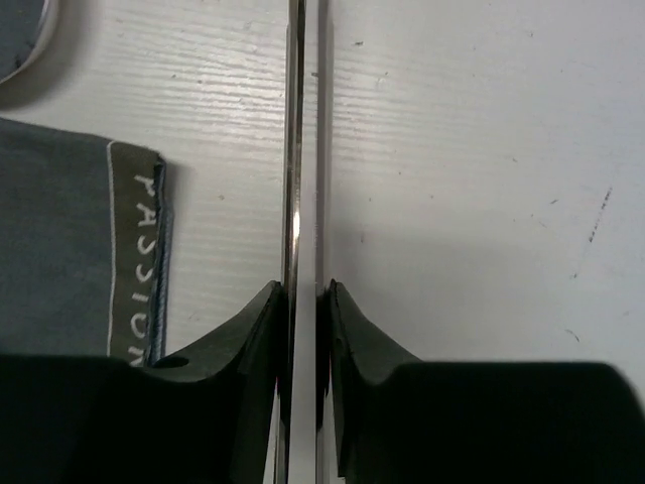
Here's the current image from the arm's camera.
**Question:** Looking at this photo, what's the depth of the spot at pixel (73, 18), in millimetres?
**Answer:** 163 millimetres

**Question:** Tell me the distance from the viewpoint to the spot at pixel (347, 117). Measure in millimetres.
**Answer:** 171 millimetres

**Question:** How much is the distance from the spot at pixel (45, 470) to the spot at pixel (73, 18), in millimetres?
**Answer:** 194 millimetres

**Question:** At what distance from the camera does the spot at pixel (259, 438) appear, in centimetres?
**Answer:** 10.5 centimetres

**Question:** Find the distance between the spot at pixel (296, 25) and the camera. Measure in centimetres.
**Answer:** 16.5 centimetres

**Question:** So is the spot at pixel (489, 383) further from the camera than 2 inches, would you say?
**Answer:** no

